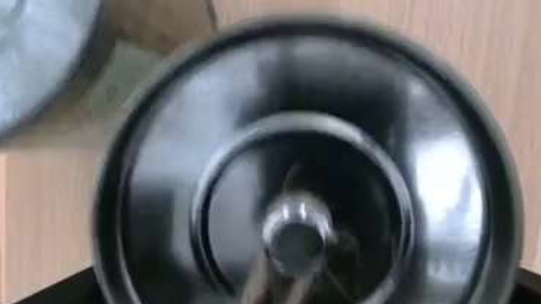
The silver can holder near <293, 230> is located 0.032 meters from the end effector's fingertips.
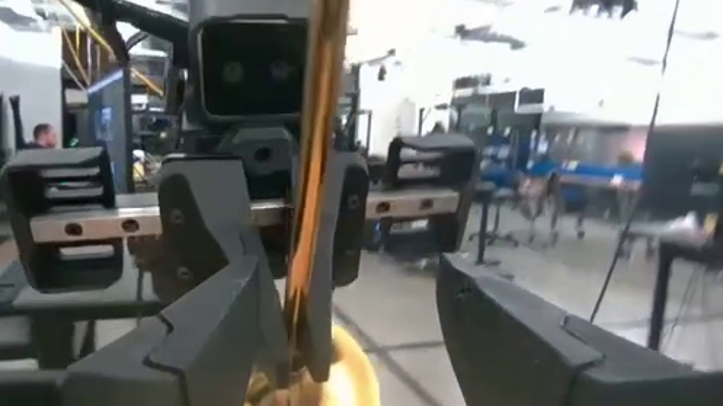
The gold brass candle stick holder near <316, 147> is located 0.033 meters from the end effector's fingertips.
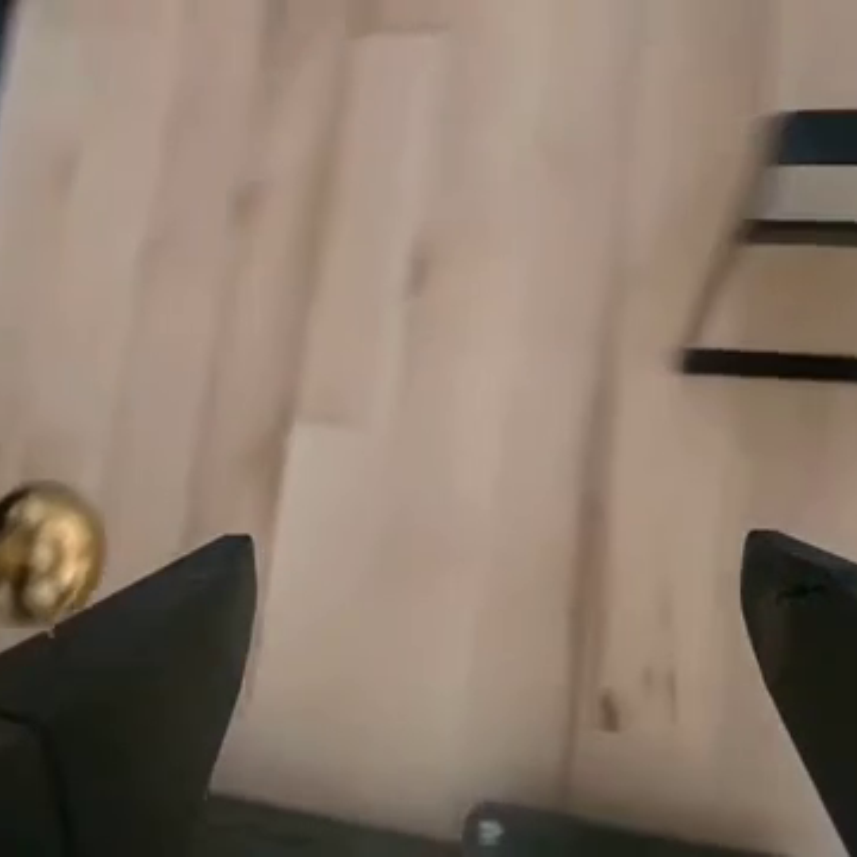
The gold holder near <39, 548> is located 0.339 meters from the end effector's fingertips.
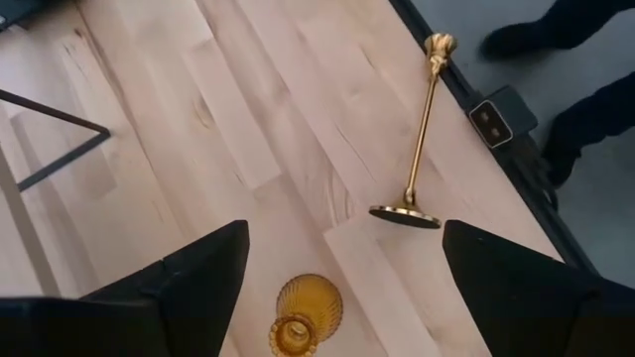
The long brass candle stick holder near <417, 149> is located 0.248 meters from the end effector's fingertips.
